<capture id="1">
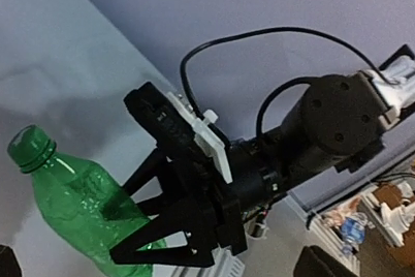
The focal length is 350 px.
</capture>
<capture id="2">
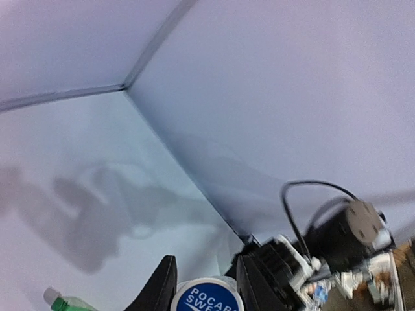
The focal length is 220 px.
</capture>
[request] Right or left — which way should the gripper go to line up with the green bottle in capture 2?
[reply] Left
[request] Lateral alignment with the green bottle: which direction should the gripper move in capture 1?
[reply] Left
